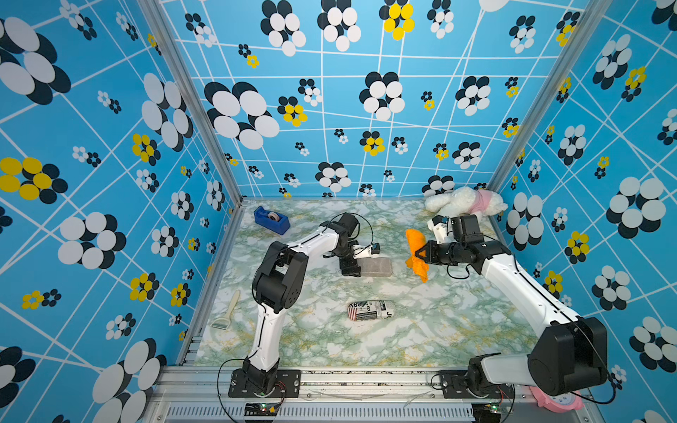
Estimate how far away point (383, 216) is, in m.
1.163
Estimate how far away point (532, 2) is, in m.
0.713
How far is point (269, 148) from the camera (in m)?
1.067
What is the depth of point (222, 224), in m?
1.149
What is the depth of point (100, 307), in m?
0.585
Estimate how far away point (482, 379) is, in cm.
65.0
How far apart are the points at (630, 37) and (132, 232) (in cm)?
132.6
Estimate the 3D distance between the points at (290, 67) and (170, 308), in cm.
84.9
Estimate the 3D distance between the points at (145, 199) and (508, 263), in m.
0.926
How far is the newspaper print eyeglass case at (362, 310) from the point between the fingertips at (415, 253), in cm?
25.6
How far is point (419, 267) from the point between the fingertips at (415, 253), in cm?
4.5
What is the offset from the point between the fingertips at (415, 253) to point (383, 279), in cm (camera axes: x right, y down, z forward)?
-8.7, 11.1, 12.5
